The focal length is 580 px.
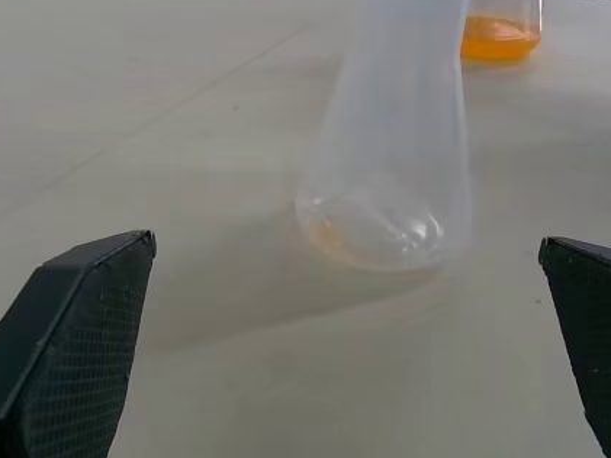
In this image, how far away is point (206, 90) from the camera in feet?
1.430

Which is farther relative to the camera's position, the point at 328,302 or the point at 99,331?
the point at 328,302

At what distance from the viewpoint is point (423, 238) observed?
0.256 metres

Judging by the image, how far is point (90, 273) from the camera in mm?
74

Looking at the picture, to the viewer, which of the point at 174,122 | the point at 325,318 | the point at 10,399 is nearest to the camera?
the point at 10,399

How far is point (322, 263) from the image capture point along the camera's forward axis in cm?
25.9

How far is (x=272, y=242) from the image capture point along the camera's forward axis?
270 millimetres

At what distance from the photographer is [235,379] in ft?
0.665

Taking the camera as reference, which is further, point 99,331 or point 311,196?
point 311,196

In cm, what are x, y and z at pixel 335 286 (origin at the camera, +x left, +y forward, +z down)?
(-1.3, 24.7, 2.5)

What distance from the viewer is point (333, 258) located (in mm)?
260

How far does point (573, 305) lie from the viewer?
0.300ft

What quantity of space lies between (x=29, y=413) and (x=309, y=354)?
0.162m

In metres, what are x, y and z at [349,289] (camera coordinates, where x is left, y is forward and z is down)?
(-0.019, 0.245, 0.026)

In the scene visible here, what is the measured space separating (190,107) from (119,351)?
0.346 meters

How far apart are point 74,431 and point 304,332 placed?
0.159 meters

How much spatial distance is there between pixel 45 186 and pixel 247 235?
0.127 meters
